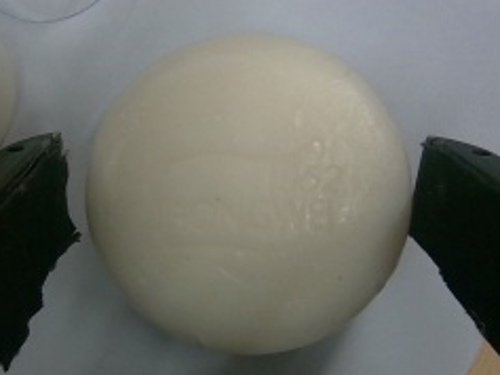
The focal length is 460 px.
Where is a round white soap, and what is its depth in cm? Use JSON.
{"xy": [250, 190], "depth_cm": 8.5}
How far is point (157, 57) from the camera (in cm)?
12.2
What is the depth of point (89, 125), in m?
0.123
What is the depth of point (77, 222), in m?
0.118
